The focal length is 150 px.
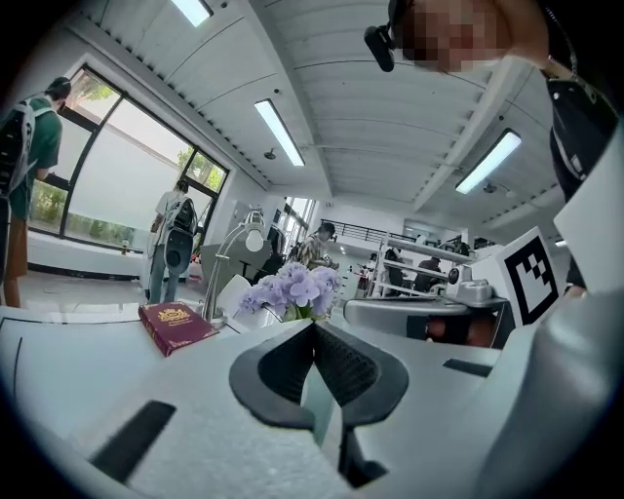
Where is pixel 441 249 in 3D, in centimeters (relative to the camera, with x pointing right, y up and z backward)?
(244.5, -5.2, -227.7)

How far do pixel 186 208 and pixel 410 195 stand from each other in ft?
12.302

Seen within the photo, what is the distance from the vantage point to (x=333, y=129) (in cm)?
170.7

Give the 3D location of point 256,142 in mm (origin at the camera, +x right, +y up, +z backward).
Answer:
(-1037, 1962, -2327)

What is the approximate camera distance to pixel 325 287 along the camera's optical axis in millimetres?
214

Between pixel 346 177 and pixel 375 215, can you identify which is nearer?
pixel 346 177

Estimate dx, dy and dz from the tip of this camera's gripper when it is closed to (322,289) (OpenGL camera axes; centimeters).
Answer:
(0.7, -1.0, -10.2)

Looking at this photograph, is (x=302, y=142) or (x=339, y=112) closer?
(x=339, y=112)

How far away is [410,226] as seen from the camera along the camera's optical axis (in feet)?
11.748

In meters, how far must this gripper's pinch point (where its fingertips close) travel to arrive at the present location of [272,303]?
0.114

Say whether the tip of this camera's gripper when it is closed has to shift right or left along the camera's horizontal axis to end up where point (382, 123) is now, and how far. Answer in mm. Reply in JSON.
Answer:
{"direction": "right", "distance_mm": 850}

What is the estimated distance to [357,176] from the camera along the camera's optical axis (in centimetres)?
267.6

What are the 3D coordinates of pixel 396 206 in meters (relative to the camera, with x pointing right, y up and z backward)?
(1.894, 0.931, -3.002)

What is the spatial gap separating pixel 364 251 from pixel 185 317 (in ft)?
12.992

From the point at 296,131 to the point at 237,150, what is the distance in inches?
62.64

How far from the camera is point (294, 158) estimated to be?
207.4 centimetres

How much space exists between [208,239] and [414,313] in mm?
3541

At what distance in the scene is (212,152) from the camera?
2285 mm

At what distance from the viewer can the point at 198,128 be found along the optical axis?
172.2 cm

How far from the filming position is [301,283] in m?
0.216

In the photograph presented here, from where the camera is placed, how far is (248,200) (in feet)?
11.395

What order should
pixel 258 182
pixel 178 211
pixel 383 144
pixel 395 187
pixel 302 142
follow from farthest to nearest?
pixel 258 182
pixel 395 187
pixel 302 142
pixel 383 144
pixel 178 211

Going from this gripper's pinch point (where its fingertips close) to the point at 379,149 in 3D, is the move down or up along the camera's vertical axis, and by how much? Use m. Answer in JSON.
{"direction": "up", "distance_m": 1.440}

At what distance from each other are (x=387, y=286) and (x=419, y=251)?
3.548 feet

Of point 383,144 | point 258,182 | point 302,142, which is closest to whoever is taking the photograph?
point 383,144

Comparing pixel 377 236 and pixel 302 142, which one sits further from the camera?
pixel 377 236

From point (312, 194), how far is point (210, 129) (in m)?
2.609
